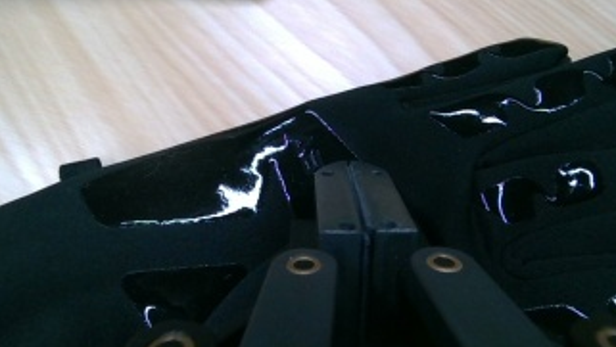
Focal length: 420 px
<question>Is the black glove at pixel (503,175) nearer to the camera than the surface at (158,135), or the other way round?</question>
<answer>black glove at pixel (503,175)</answer>
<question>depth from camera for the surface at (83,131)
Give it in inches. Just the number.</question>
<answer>5.2</answer>
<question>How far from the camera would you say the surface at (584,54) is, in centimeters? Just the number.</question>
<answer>13.7</answer>
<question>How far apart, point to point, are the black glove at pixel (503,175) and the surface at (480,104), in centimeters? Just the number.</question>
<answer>2.2</answer>
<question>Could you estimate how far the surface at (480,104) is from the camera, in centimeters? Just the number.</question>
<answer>11.2</answer>
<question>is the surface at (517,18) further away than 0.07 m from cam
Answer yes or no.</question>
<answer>Yes</answer>
